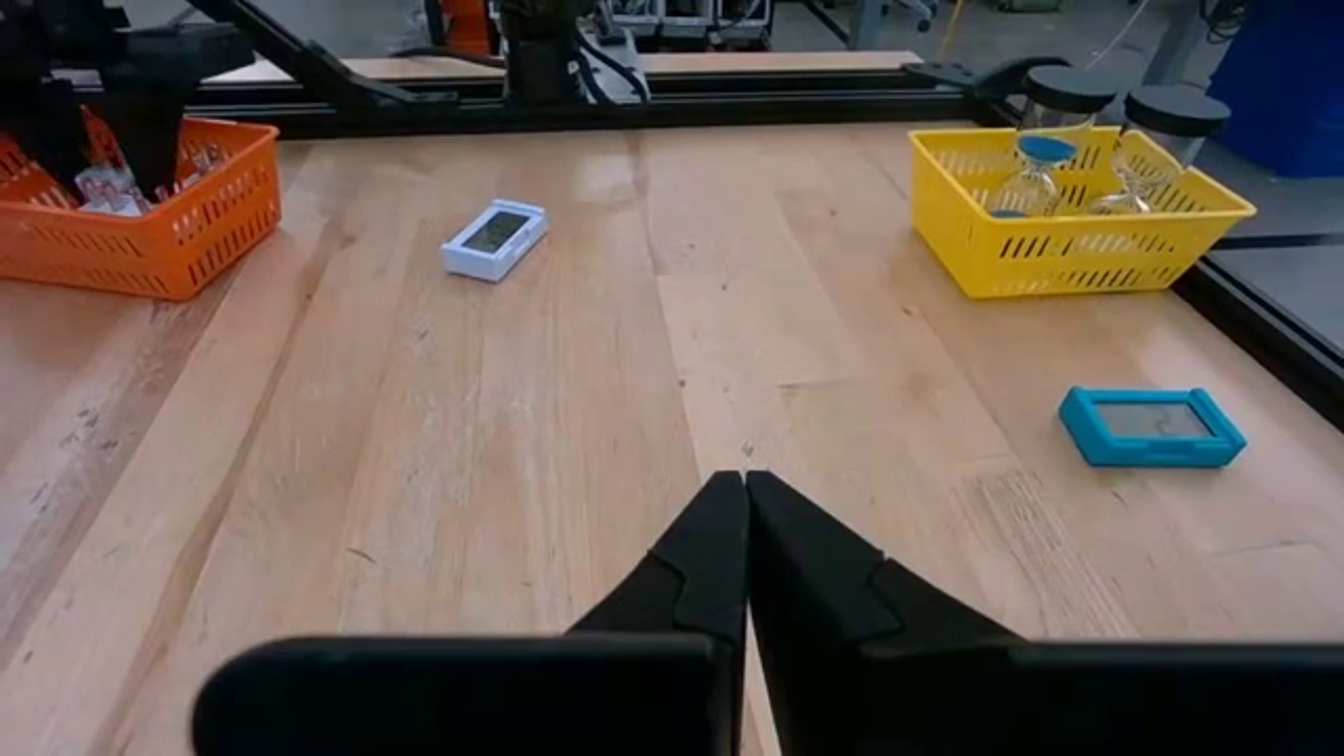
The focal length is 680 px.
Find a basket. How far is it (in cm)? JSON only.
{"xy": [1065, 253], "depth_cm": 36.1}
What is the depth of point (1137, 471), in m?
0.29
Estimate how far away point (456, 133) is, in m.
0.53
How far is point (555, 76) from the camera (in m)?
0.52
